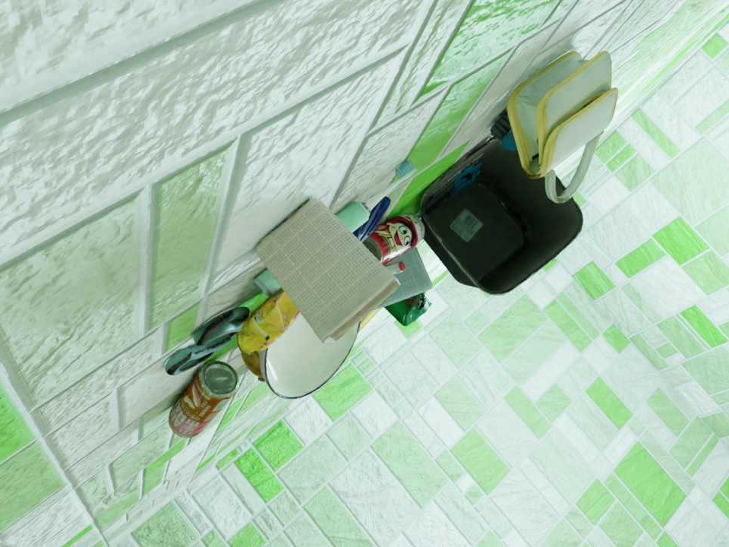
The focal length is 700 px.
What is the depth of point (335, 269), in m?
0.625
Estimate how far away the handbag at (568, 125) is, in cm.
92.3
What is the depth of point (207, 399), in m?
0.953
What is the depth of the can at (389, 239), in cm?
98.9
